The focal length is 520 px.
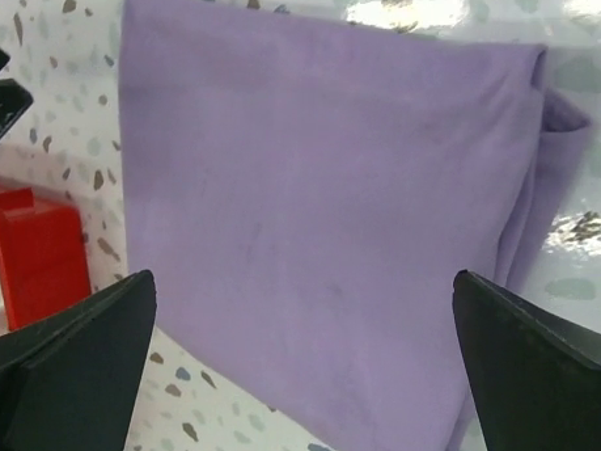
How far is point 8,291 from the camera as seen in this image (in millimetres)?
396

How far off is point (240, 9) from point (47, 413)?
0.843ft

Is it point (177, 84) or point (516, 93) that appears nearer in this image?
point (516, 93)

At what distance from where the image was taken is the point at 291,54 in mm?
282

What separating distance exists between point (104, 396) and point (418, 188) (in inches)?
7.44

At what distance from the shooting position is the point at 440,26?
0.232 m

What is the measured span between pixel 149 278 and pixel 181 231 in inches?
9.09

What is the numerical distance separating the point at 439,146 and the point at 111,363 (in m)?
0.185

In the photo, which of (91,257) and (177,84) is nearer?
(177,84)

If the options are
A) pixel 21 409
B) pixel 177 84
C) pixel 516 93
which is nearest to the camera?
pixel 21 409

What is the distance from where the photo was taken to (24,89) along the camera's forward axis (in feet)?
0.728

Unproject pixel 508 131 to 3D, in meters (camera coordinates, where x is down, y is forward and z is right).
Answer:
(-0.042, 0.228, 0.093)

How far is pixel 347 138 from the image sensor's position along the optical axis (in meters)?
0.276

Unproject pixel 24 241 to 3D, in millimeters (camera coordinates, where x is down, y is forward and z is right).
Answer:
(13, 404, -217)

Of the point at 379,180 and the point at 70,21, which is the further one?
the point at 70,21

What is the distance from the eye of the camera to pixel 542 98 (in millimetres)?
216

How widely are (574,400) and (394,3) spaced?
0.682 feet

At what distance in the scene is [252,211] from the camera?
33.0 centimetres

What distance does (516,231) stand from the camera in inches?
9.26

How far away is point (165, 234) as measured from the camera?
382mm

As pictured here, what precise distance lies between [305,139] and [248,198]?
6.1 cm

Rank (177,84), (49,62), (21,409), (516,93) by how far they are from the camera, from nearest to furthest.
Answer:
(21,409) < (516,93) < (177,84) < (49,62)

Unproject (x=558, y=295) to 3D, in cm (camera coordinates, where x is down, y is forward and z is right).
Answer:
(3.2, 23.5, 11.9)
